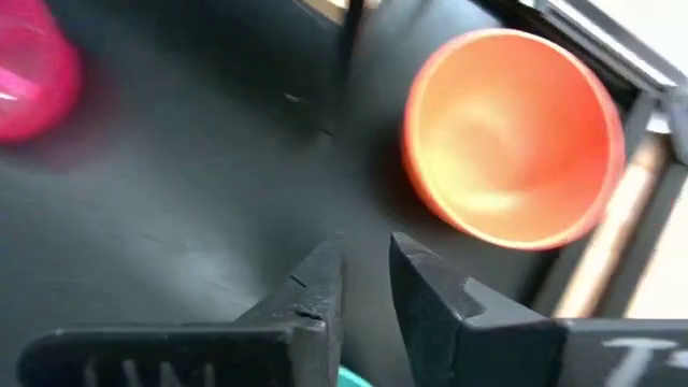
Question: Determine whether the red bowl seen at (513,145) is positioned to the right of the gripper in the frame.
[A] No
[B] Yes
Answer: [B]

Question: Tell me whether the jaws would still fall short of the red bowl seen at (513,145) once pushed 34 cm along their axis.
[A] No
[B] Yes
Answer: [A]

